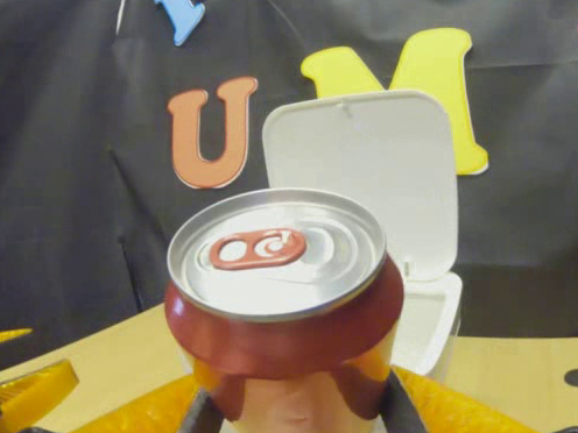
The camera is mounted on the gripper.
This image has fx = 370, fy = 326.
Is the breadth of the lid at x=281, y=247 smaller than 90 mm?
=> yes
If I'm looking through this camera, how far away is the lid at x=281, y=247, in millimetres? A rough figure will do.
=> 88 mm
